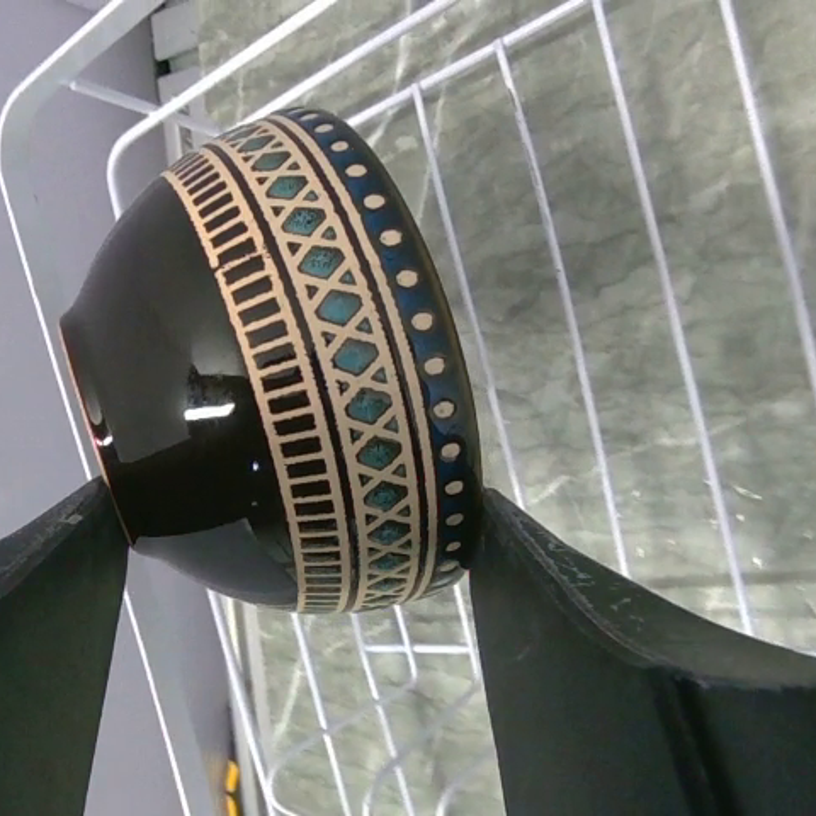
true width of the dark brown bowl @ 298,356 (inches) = 2.5
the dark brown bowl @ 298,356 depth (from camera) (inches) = 4.4
